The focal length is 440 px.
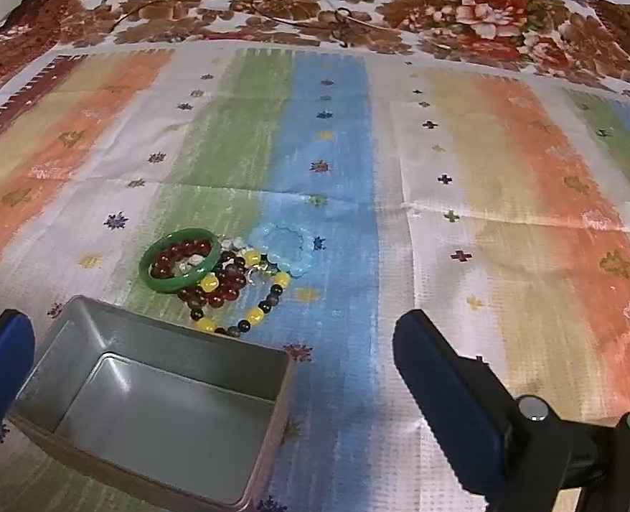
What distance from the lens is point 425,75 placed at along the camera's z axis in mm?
684

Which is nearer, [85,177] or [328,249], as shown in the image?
[328,249]

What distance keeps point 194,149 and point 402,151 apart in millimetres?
245

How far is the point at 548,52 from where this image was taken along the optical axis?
0.82m

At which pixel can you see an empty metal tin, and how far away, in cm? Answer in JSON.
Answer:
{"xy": [157, 411], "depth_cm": 26.6}

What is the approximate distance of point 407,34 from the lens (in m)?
0.83

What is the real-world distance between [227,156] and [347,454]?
1.143ft

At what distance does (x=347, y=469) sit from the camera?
0.25 meters

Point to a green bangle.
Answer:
[182, 266]

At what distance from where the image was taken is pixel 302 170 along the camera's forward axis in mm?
470

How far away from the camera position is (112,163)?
46.2cm

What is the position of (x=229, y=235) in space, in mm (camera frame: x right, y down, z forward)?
(-78, -19, 398)

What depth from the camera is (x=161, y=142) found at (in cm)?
49.7

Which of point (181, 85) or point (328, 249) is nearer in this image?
point (328, 249)

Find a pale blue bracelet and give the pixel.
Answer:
[280,248]

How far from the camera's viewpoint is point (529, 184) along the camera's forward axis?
479mm

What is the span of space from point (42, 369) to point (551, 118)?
72.7 cm

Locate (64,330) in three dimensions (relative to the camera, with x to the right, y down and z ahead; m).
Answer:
(-0.149, 0.050, 0.235)

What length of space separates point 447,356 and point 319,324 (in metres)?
0.24

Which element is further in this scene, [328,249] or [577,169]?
[577,169]
